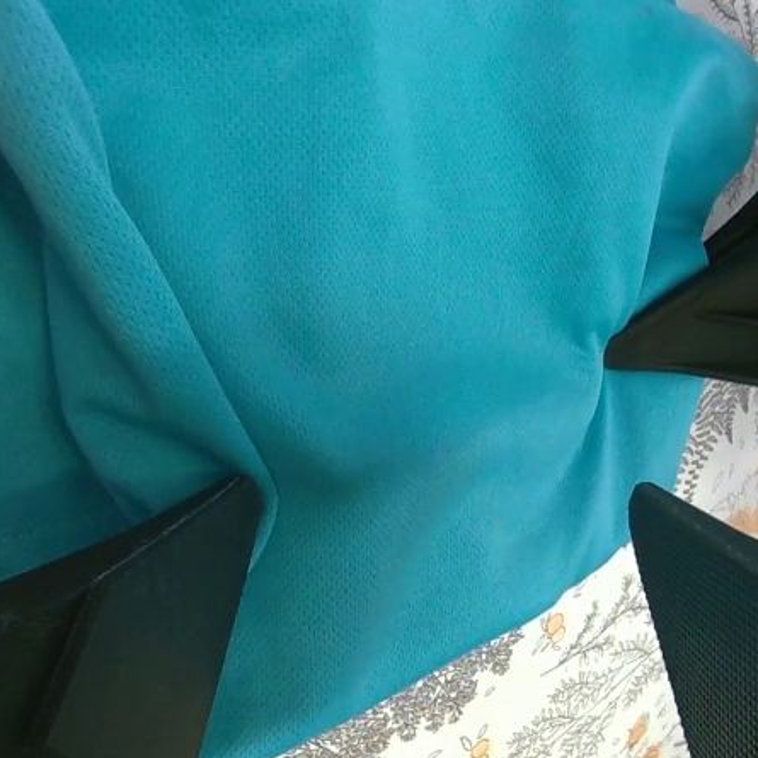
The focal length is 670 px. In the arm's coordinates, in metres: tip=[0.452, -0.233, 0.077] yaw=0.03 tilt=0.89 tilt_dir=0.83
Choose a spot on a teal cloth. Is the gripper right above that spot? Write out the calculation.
Teal cloth: pixel (327, 251)
Going straight down, the gripper lands at: (368, 463)
Error right in the picture ≈ -0.003 m
Error up in the picture ≈ 0.051 m
Picture right, in the arm's axes = (cos(yaw), sin(yaw)) = (cos(0.03), sin(0.03)) = (1.000, 0.030)
Picture up, in the arm's axes = (-sin(yaw), cos(yaw)) = (-0.030, 1.000)
Move = error right × picture right + error up × picture up = -0.003 × (1.000, 0.030) + 0.051 × (-0.030, 1.000) = (-0.005, 0.051) m
Goal = tip + move = (0.452, -0.233) + (-0.005, 0.051) = (0.447, -0.182) m
Distance to move = √((-0.005)² + 0.051²) = 0.051 m
Lined up (within 0.02 m)? 0.051 ≥ 0.02, so no
